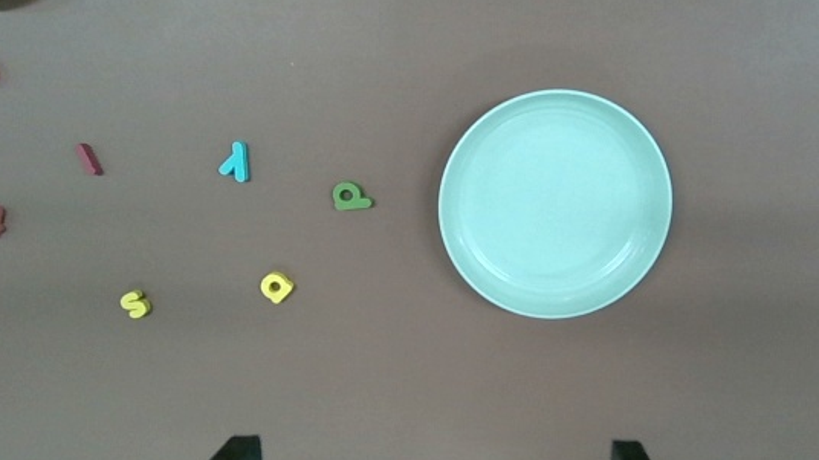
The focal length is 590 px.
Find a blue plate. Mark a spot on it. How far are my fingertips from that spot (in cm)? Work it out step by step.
Where the fingertips would meet: at (441, 453), depth ≈ 16.4 cm
Blue plate: at (556, 197), depth ≈ 52.1 cm
Ahead = object depth − fingertip depth = 52.1 − 16.4 = 35.7 cm
Right of the fingertips ≈ 7.8 cm
Down from the fingertips ≈ -9.5 cm
Total distance = √(ahead² + right² + down²) = √(35.7² + 7.8² + (-9.5)²) = 37.8 cm
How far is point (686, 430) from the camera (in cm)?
58.2
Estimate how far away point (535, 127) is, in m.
0.504
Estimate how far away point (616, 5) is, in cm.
48.4
